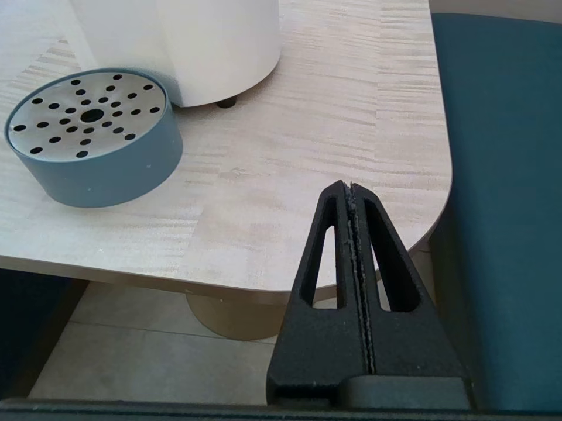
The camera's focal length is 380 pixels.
Question: Ranking the point at (506, 96) and the point at (267, 154) by distance from the camera, which comes out farther?
Options: the point at (267, 154) | the point at (506, 96)
Answer: the point at (506, 96)

Question: Measure the straight-line distance from the point at (178, 316) to the point at (18, 148).
Options: 851 millimeters | 1565 millimeters | 251 millimeters | 463 millimeters
Answer: 851 millimeters

Question: which is deeper the point at (178, 316) or the point at (18, 148)
Options: the point at (18, 148) | the point at (178, 316)
Answer: the point at (178, 316)

Question: Tell me the distance between the point at (267, 154) and the point at (49, 166).
Options: 249 millimeters | 167 millimeters | 75 millimeters | 112 millimeters
Answer: 167 millimeters

Question: So how far away from us is the point at (132, 334) in this picture?
Options: 1050 millimeters | 591 millimeters
Answer: 1050 millimeters

Question: If I drew a straight line from the point at (128, 153) to the point at (132, 334), how long would it be?
Options: 475 millimeters | 3134 millimeters | 1670 millimeters | 890 millimeters
Answer: 890 millimeters

Question: What is the distance between the camera and the point at (49, 166)?
Options: 69 millimeters | 111 millimeters | 177 millimeters | 284 millimeters
Answer: 284 millimeters

